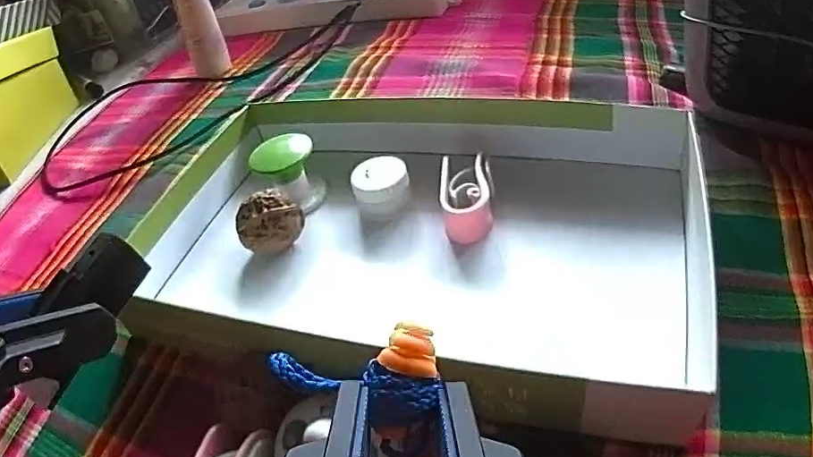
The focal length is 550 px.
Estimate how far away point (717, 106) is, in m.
0.249
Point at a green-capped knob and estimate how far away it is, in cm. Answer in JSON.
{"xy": [277, 159], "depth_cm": 26.0}
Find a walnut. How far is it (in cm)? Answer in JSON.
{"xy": [267, 220], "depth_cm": 24.1}
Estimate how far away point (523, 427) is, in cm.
17.2
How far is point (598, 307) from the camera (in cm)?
19.9
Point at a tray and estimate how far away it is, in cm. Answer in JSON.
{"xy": [576, 321], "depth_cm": 19.7}
